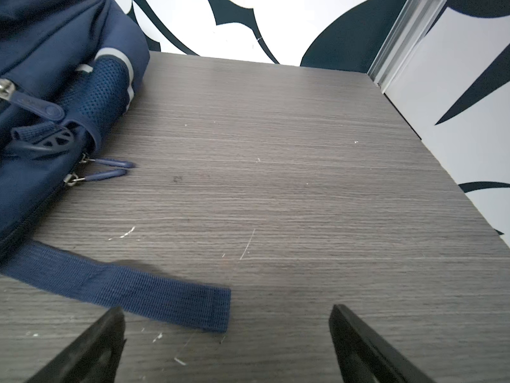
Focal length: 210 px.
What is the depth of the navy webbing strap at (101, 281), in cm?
13.9
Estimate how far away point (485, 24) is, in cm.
26.9
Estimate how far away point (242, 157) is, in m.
0.226
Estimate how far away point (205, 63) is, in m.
0.365
